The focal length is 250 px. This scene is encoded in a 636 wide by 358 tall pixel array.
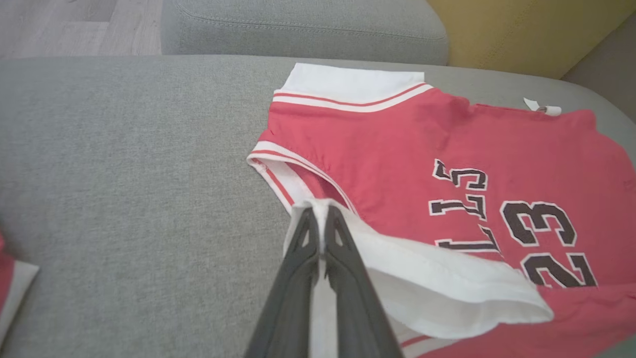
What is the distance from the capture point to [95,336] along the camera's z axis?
0.394ft

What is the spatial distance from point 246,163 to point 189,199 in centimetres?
4.8

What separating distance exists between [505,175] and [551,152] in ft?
0.31

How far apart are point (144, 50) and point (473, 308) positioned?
3.439ft

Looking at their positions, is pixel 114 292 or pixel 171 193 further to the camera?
pixel 171 193

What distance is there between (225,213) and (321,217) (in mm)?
99

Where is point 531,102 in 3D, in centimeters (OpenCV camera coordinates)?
(30.3, -10.9, 34.5)

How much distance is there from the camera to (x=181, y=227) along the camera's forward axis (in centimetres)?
15.8

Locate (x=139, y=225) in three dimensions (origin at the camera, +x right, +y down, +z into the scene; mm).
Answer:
(-112, 29, 154)

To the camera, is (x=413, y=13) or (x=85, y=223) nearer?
(x=85, y=223)

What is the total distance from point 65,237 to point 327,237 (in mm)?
166

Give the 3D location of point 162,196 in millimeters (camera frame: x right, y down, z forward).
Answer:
(-105, 12, 167)

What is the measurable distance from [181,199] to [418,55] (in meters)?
0.52

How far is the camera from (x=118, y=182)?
0.550 ft

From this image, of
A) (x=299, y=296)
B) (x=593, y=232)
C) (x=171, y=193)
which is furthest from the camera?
(x=593, y=232)

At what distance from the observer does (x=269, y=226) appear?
16.8 cm

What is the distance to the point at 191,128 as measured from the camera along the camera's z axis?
0.671ft

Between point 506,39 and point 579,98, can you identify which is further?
point 506,39

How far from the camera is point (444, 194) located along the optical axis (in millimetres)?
199

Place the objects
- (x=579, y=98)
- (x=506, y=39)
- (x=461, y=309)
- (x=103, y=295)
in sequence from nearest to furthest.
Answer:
1. (x=461, y=309)
2. (x=103, y=295)
3. (x=579, y=98)
4. (x=506, y=39)

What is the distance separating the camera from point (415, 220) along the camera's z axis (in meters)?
0.18

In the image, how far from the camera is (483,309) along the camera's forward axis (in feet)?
0.32

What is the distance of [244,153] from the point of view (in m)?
0.20
